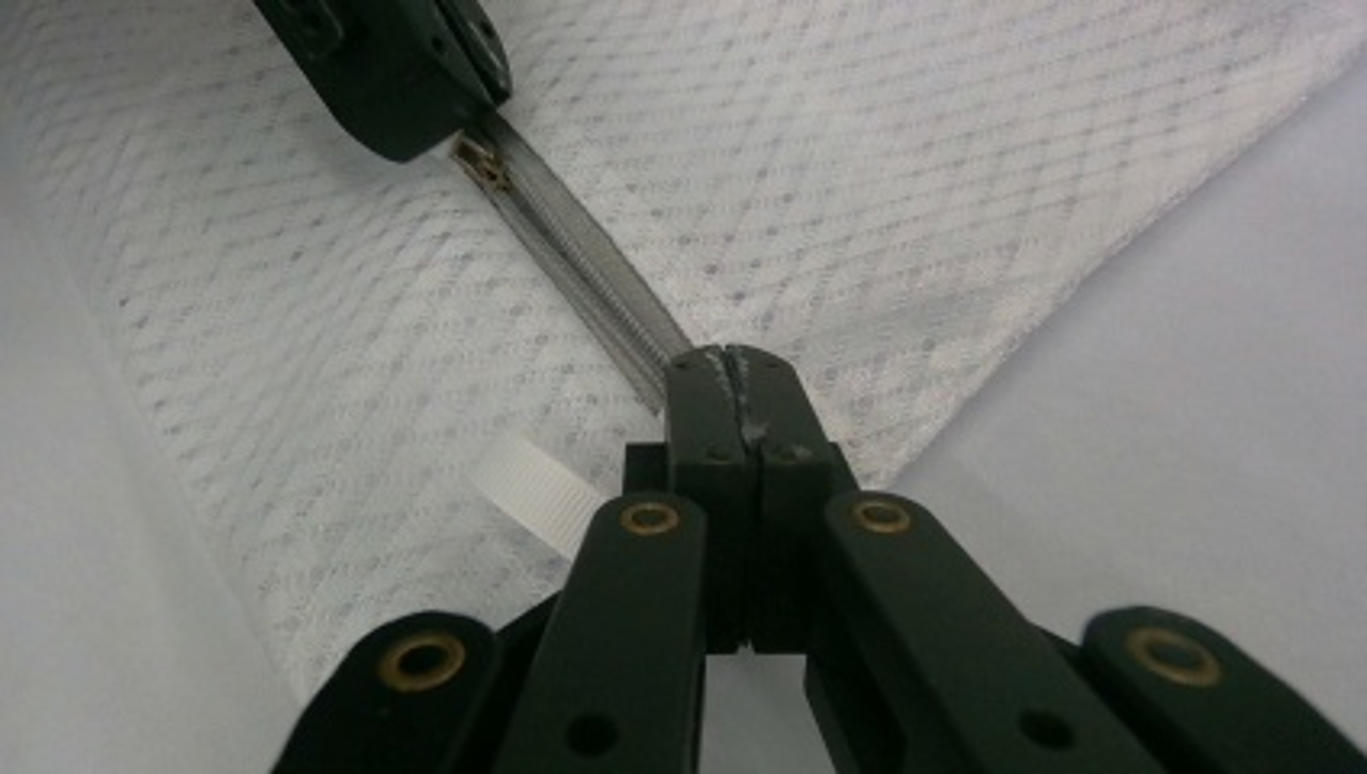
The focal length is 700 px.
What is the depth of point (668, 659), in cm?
5.2
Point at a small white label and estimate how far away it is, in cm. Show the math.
Position in the image: (530, 485)
Endpoints: (517, 523), (562, 461)
Apparent span = √((562 − 517)² + (523 − 461)²) = 77 px
Actual span ≈ 1.0 cm
Depth = focal length × actual span ÷ apparent span = 700 × 1.0 ÷ 77 = 9.1 cm
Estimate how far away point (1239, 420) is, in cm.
10.5
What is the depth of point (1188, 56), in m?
0.130
